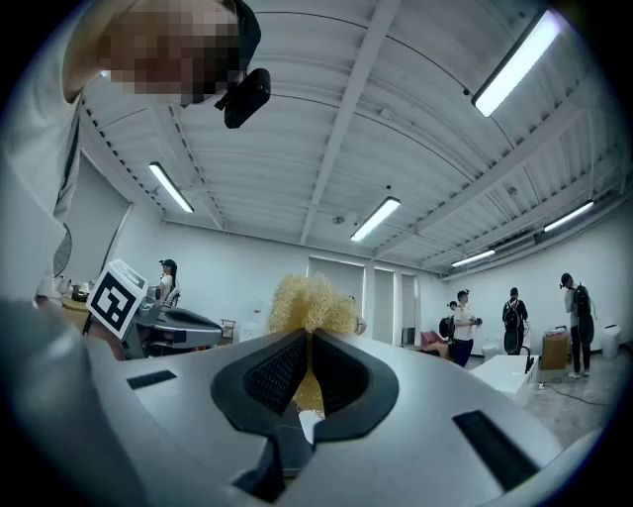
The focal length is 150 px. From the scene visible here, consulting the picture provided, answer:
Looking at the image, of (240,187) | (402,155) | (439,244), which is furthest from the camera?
(439,244)

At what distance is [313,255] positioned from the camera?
3.455m

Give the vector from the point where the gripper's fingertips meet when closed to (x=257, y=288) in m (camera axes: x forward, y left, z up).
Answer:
(2.771, 1.160, -0.638)

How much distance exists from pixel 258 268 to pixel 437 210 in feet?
11.208

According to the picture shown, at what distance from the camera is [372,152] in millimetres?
1349

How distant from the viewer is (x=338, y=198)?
2.096 metres

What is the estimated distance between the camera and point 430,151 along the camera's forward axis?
1142 millimetres

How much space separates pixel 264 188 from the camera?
201.6cm

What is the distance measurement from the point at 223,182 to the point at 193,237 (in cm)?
172.0

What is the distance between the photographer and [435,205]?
183.5 cm

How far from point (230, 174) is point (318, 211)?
1453 mm

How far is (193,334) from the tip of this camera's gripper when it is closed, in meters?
0.171

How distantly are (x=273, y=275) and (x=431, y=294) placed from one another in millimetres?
4687

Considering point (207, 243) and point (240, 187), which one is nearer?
point (240, 187)

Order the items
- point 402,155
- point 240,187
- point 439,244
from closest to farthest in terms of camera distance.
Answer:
1. point 402,155
2. point 240,187
3. point 439,244

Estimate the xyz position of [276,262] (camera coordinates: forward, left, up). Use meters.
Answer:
(3.155, 0.837, -0.181)

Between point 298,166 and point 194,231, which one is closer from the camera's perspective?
point 298,166

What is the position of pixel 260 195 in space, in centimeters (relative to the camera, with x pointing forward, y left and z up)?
(217.1, 85.4, 92.3)

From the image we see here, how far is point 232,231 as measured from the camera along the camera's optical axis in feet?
9.708

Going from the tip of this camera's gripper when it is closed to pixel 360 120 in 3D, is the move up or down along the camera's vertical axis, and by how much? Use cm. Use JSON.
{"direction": "up", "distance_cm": 126.9}

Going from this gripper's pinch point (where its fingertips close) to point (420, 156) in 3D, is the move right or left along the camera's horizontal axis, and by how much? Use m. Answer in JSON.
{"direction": "right", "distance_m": 1.142}

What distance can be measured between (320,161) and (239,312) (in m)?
2.884

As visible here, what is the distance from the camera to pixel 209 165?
1600mm

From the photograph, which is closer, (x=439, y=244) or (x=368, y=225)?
(x=368, y=225)

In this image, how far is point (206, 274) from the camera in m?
2.644

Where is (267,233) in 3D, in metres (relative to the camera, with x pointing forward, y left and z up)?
(3.132, 1.033, 0.462)

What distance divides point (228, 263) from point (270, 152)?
92.03 inches
